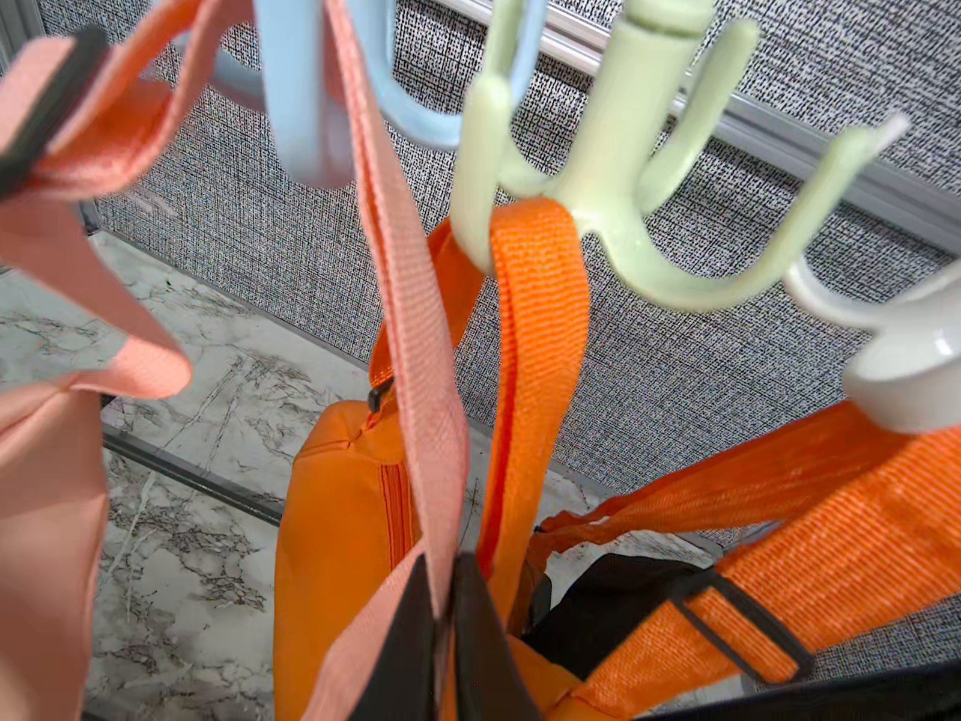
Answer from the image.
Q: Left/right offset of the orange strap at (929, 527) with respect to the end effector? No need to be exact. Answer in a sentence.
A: Lining my fingers up with the orange strap at (929, 527) takes a sideways move of 108 mm right.
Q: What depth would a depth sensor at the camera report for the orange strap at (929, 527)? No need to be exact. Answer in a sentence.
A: The range from the camera to the orange strap at (929, 527) is 91 mm.
